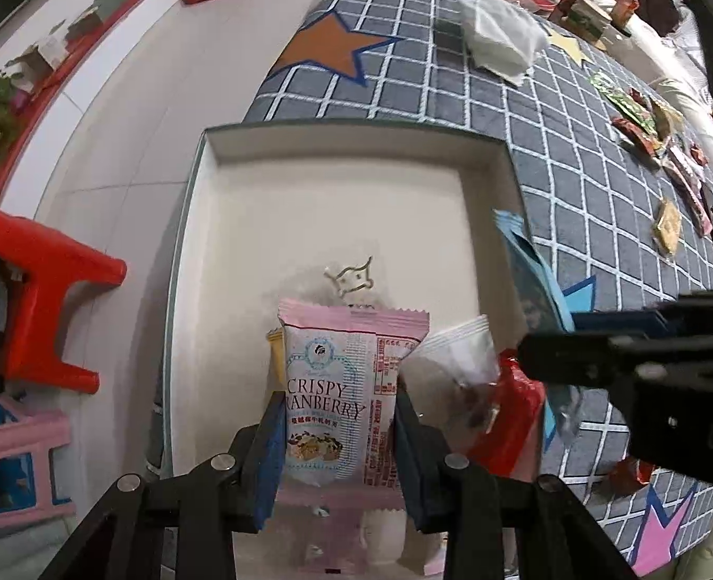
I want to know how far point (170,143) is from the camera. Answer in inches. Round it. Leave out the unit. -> 33
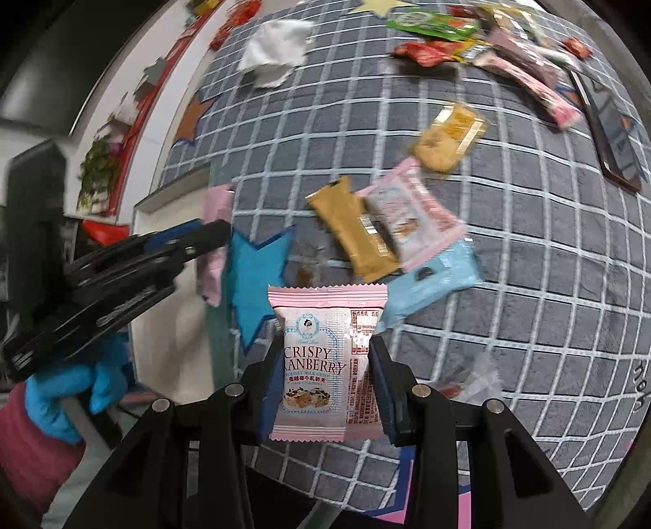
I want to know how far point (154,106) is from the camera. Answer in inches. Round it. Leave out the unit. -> 42
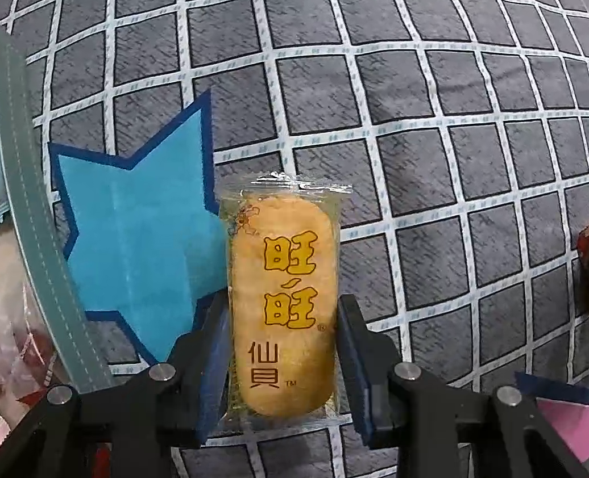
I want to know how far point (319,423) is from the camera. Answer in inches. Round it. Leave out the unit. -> 7
